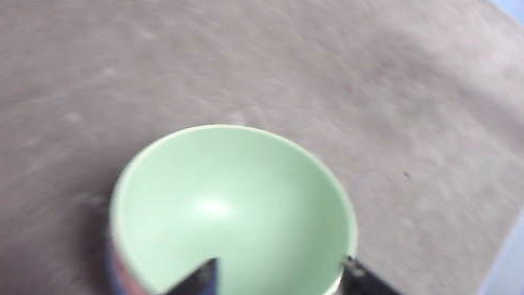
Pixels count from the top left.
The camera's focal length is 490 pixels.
For the fingertips to be even with the green bowl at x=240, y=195, the arm must advance 19.1 cm.
The left/right gap between the gripper fingers and the green bowl measures 2.7 cm to the left.
